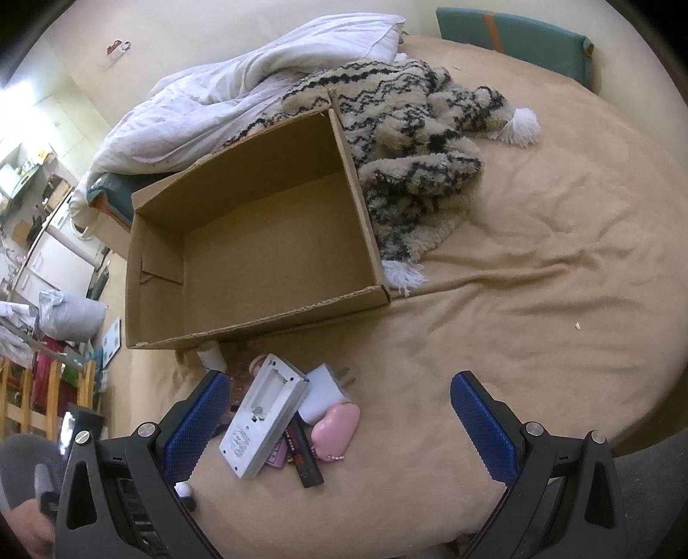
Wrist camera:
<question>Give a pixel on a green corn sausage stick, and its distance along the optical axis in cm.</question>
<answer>not in view</answer>
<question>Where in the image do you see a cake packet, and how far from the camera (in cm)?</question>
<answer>not in the image</answer>
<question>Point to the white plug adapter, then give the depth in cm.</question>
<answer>(323, 391), 21.7 centimeters</answer>
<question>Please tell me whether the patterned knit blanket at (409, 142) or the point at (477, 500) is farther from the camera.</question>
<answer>the patterned knit blanket at (409, 142)</answer>
